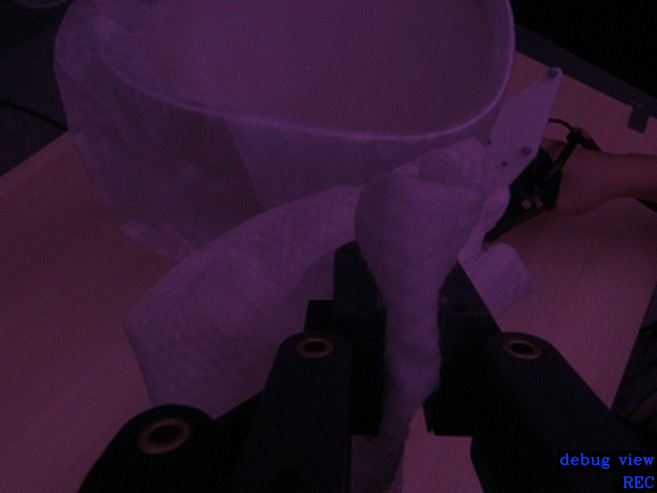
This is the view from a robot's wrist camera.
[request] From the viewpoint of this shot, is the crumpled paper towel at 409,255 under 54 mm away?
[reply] No.
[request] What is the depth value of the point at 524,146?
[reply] 297 mm.
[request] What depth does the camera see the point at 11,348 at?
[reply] 382 mm.
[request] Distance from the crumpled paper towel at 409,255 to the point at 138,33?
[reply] 215 mm.
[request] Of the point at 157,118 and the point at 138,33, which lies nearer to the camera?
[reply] The point at 157,118.
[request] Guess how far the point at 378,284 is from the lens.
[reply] 86 mm.
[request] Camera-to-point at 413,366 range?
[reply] 79 mm.
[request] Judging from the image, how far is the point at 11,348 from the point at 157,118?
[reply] 300 mm.
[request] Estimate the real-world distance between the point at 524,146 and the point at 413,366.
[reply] 264 mm.
